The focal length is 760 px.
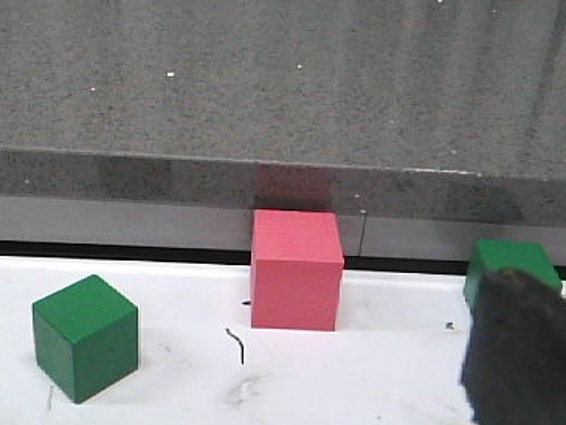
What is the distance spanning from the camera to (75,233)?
23.08 inches

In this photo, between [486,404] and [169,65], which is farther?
[169,65]

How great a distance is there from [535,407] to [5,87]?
1.964 feet

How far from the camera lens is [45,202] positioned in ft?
1.86

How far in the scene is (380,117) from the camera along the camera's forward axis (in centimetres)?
62.9

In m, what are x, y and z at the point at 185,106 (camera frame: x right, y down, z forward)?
(-0.081, -0.087, 0.619)

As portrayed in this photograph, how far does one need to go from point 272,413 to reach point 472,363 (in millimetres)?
386

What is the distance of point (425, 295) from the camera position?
0.59m

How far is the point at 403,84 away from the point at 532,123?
0.12 metres

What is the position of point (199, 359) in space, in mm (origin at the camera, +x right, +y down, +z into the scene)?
(-56, 96, 513)

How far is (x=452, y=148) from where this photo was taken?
59.4cm

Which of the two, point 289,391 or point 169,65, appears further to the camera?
point 169,65

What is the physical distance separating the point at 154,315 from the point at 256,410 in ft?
0.36

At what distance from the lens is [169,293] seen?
1.854ft

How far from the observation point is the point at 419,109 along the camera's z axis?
650mm

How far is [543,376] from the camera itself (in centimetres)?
9.3

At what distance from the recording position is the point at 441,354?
1.769 ft

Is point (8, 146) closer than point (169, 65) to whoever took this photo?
Yes

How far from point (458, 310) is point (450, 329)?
24 millimetres

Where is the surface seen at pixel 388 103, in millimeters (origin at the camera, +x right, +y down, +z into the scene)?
(91, -94, 654)

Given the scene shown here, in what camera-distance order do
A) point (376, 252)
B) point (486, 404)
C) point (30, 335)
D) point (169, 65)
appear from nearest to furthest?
point (486, 404) < point (30, 335) < point (376, 252) < point (169, 65)

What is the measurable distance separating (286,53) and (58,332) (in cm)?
38.7

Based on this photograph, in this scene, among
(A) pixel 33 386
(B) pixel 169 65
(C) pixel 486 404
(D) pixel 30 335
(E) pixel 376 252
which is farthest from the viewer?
(B) pixel 169 65
